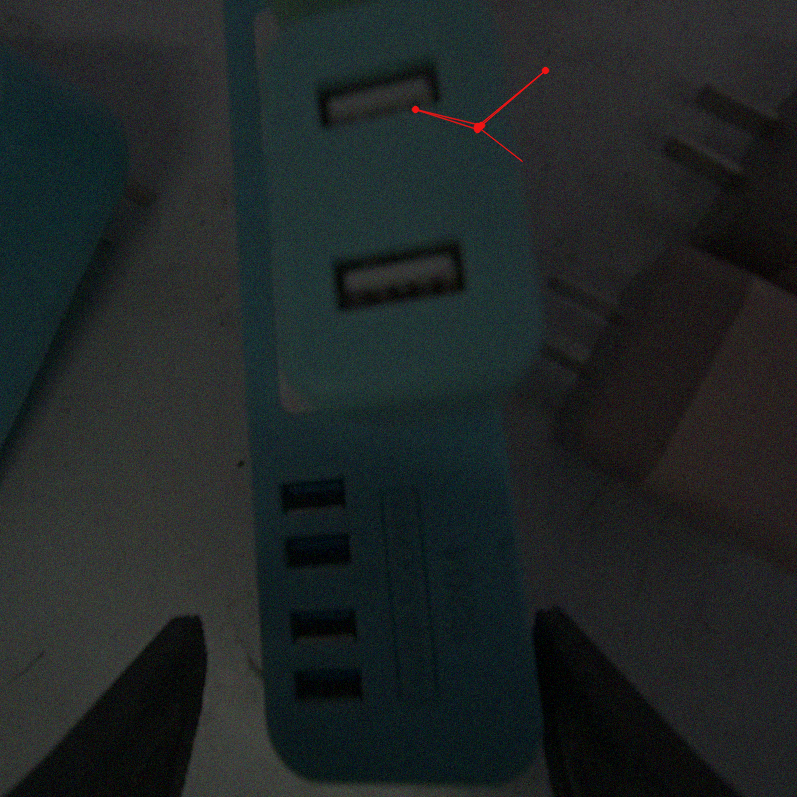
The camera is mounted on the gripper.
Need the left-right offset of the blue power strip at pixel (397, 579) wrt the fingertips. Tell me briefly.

Approximately 0.7 centimetres to the right.

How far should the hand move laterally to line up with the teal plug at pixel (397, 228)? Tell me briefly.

Best guess: 0.4 centimetres to the right.

